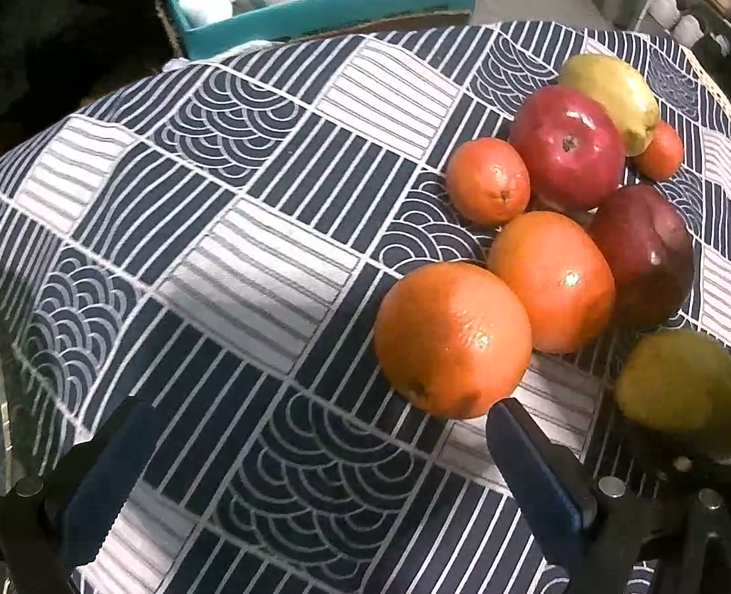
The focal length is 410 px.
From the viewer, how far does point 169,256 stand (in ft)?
0.58

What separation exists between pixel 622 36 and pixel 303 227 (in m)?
0.38

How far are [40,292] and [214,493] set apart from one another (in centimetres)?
14.6

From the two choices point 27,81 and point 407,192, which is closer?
point 407,192

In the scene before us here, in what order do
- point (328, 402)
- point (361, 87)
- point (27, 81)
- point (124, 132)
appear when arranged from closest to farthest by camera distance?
point (328, 402)
point (124, 132)
point (361, 87)
point (27, 81)

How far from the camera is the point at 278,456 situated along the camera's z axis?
0.16 metres

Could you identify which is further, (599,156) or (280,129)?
(280,129)

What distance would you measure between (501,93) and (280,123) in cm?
15.7

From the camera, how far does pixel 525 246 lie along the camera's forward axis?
0.527 ft

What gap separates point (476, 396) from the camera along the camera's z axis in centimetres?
13.8

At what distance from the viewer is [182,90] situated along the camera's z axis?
8.48 inches

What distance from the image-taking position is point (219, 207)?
196 mm

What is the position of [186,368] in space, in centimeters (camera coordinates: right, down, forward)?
(-7.6, 3.2, 16.1)

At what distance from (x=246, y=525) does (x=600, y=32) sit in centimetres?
46.6

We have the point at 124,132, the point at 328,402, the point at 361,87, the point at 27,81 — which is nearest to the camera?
the point at 328,402

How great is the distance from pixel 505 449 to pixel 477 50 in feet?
0.87

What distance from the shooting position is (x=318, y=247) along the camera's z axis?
0.661 ft

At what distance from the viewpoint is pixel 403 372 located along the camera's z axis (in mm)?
147

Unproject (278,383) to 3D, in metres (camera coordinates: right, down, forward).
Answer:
(-0.037, 0.038, 0.171)

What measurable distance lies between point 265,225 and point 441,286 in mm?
101

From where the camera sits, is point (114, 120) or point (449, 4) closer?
point (114, 120)

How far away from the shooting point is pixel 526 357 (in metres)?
0.15

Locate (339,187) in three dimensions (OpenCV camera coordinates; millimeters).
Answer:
(-14, -60, 217)
